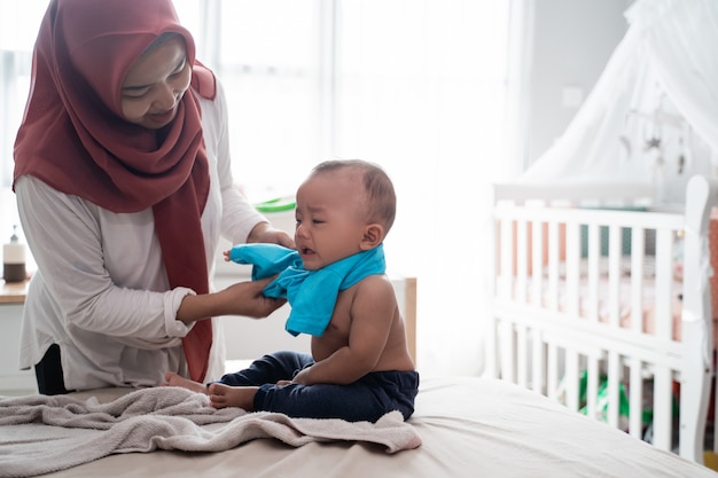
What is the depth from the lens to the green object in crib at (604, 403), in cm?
271.9
